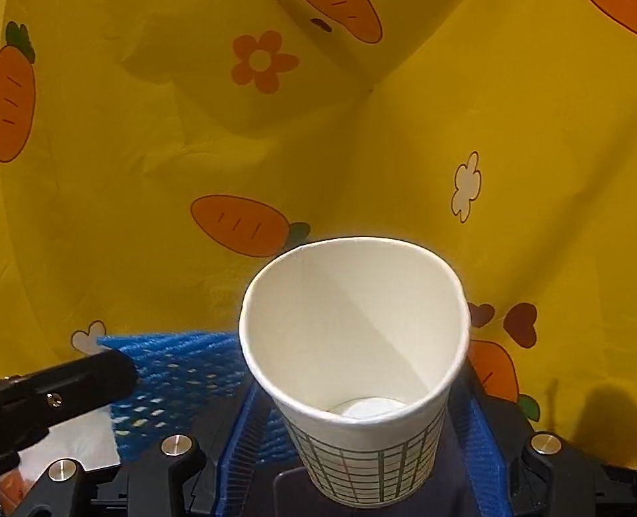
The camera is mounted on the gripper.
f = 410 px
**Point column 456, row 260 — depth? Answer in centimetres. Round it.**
Approximately 40 cm.

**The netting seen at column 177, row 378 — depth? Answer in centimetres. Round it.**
Approximately 15 cm.

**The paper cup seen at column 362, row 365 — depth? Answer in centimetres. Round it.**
Approximately 14 cm.

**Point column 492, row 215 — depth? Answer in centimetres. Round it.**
Approximately 36 cm.

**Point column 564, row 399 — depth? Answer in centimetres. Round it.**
Approximately 33 cm.

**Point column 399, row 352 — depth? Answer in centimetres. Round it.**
Approximately 13 cm.

